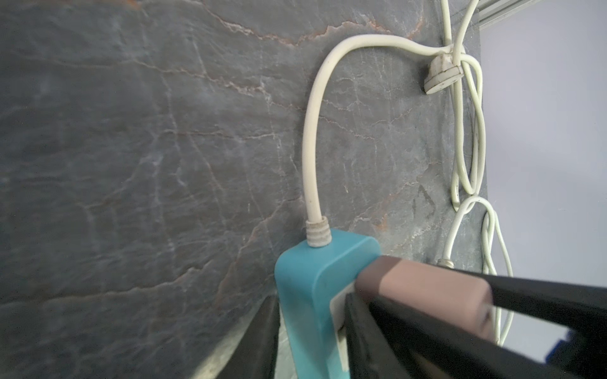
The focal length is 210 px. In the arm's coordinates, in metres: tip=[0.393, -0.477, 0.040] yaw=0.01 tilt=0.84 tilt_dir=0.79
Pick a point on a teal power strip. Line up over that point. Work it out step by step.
Teal power strip: at (312, 288)
Going straight down, the gripper lands at: (305, 309)
Gap right in the image ≈ -0.004 m
Gap up in the image ≈ 0.012 m
Image right, in the arm's axes = (cos(yaw), sin(yaw)) = (cos(0.01), sin(0.01)) = (1.000, 0.010)
Image up, in the arm's axes = (-sin(yaw), cos(yaw)) = (-0.010, 1.000)
Move = gap right · image right + gap up · image up = -0.004 · (1.000, 0.010) + 0.012 · (-0.010, 1.000) = (-0.004, 0.012) m
Goal = tip + move = (0.393, -0.477) + (-0.004, 0.012) = (0.389, -0.465) m
Length of the move = √((-0.004)² + 0.012²) = 0.013 m
Lined up already (within 0.02 m)? 0.013 < 0.02, so yes
